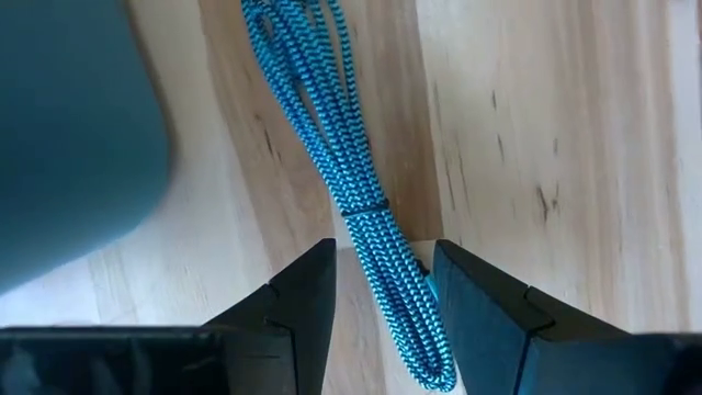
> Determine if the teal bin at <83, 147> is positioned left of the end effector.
Yes
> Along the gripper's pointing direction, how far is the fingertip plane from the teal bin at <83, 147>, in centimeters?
1.0cm in the pointing direction.
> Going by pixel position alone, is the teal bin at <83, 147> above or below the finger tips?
In the photo, the teal bin at <83, 147> is above the finger tips.
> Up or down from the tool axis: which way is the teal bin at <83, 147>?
It's up in the gripper's frame.
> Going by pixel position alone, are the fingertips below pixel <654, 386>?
No.
